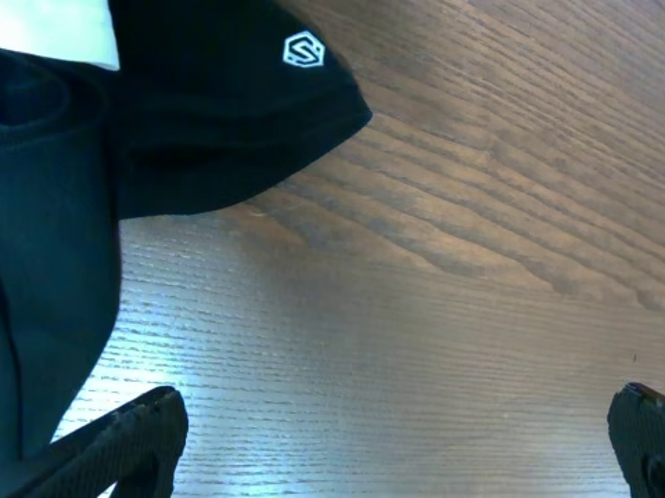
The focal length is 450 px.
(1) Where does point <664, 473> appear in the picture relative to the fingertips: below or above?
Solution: below
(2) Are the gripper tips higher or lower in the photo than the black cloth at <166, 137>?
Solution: lower
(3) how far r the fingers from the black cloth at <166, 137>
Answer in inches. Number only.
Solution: 5.4
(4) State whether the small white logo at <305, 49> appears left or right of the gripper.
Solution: left
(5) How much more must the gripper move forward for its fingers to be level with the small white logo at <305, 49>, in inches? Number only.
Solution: 5.5
